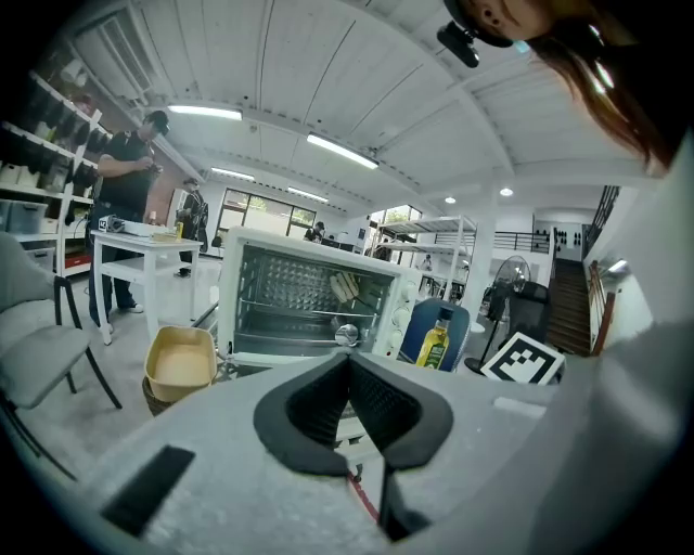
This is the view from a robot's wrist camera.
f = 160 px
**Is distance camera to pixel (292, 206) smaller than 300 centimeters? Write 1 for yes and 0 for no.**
0

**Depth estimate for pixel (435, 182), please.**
approximately 294.2 centimeters

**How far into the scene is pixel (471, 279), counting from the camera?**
approximately 213.3 centimeters

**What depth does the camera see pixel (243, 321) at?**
approximately 33.0 centimeters

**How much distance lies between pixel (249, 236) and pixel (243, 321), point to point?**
approximately 20.9 centimeters

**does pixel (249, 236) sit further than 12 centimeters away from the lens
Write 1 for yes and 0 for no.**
1

